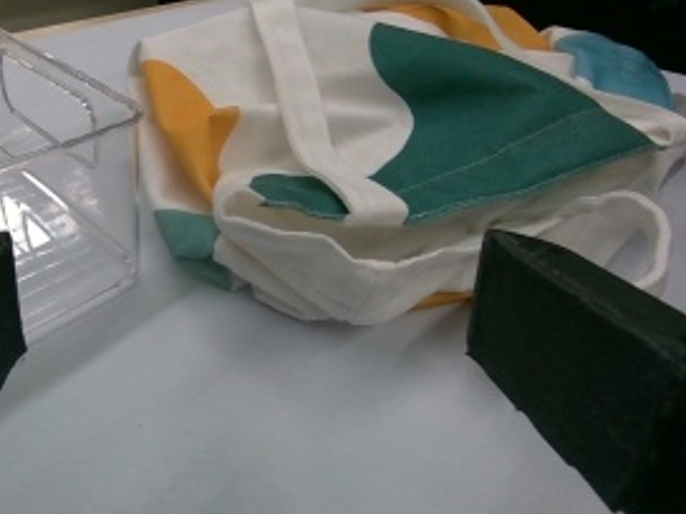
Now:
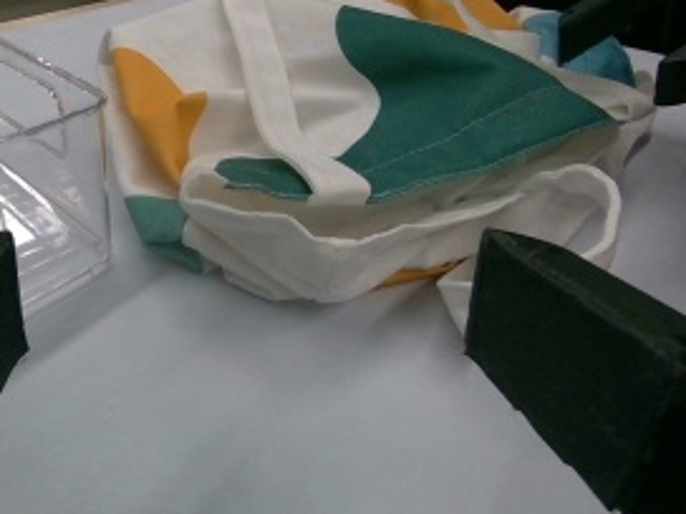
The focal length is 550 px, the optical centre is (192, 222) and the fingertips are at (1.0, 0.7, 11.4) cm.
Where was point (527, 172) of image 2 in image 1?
[567, 196]
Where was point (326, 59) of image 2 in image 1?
[359, 76]
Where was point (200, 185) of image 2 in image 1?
[236, 202]
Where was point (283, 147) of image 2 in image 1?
[317, 164]
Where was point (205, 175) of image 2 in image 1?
[241, 192]
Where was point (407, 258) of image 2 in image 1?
[442, 280]
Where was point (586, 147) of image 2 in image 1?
[625, 172]
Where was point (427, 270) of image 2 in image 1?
[461, 293]
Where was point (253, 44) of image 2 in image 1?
[285, 59]
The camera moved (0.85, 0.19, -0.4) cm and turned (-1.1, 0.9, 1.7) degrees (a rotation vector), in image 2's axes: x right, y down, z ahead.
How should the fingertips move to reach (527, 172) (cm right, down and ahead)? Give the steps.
Same point in image 1: (567, 196)
Lens distortion: small
With the camera's turn undone = (567, 196) rotated by (1.1, -0.9, -1.7) degrees = (554, 175)
Shift in x = 554 - 527 = 27 px
Pixels from centre = 554 - 192 = 362 px
Depth = (focal length · move right - pixels from centre · move ahead) / shift = (550 · 0.85 - 362 · (-0.4)) / 27 = (467.5 - (-144.8)) / 27 = 612.3 / 27 = 22.7 cm
Right of the camera ≈ 14.0 cm
Down from the camera ≈ -2.1 cm
From the fingertips = (right, down, depth) - fingertips = (14.0, -2.1, 22.7) - (1.0, 0.7, 11.4) = (13.0, -2.8, 11.3) cm
Would the fingertips close on that exact spot? no
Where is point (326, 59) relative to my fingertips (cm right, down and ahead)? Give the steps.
Same point in image 1: (359, 76)
Lens distortion: small
With the camera's turn undone = (359, 76) rotated by (1.1, -0.9, -1.7) degrees = (346, 61)
Shift in x = 346 - 326 = 20 px
Pixels from centre = 346 - 192 = 154 px
Depth = (focal length · move right - pixels from centre · move ahead) / shift = (550 · 0.85 - 154 · (-0.4)) / 20 = (467.5 - (-61.6)) / 20 = 529.1 / 20 = 26.5 cm
Right of the camera = (x - centre x) · depth / focal length = (326 - 192) · 26.5 / 550 = 6.5 cm
Down from the camera = (y - centre y) · depth / focal length = (59 - 222) · 26.5 / 550 = -7.9 cm
From the fingertips = (right, down, depth) - fingertips = (6.5, -7.9, 26.5) - (1.0, 0.7, 11.4) = (5.5, -8.6, 15.1) cm
Would the fingertips close on that exact spot? no
